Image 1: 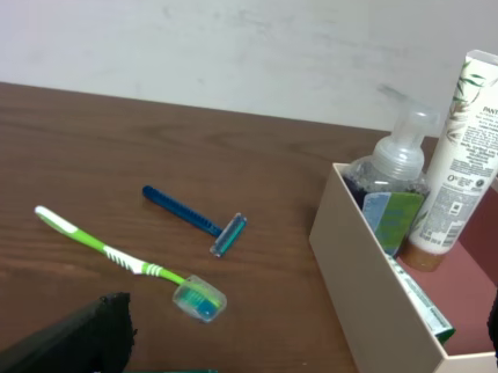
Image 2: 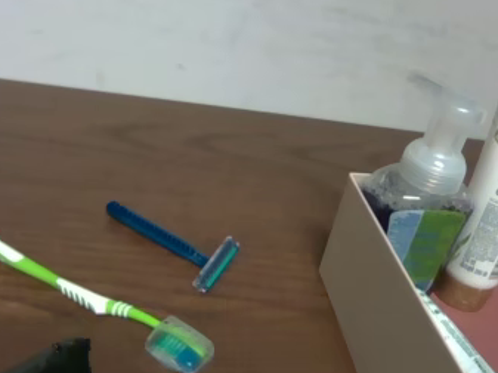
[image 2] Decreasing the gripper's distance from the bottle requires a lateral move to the right.
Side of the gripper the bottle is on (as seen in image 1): right
